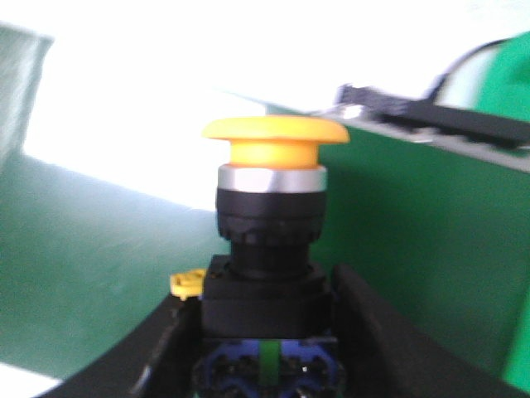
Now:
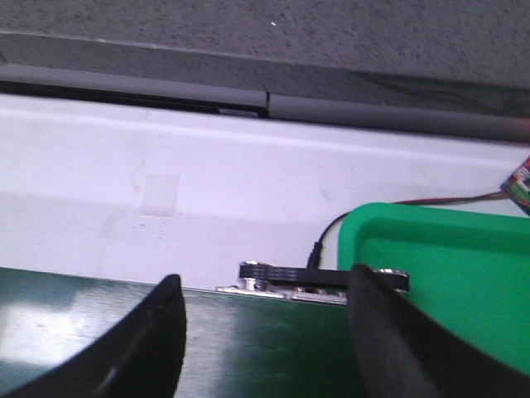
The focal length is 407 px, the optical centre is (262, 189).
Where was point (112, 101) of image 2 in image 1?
out of view
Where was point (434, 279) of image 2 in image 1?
out of view
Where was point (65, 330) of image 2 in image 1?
[113, 136]
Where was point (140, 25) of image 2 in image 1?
out of view
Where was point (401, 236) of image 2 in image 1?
out of view
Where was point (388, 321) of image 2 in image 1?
on the gripper
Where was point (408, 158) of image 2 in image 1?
out of view
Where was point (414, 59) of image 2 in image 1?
out of view
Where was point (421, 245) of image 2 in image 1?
out of view
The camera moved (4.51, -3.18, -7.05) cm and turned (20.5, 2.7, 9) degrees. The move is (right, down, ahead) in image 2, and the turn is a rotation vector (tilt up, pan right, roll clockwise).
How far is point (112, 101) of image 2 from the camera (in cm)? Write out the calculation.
Match in image 1: out of view, so can't triangulate
Depth by eye ≈ 40.1 cm
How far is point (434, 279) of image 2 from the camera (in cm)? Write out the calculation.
Match in image 1: out of view, so can't triangulate
Depth by eye ≈ 34.1 cm
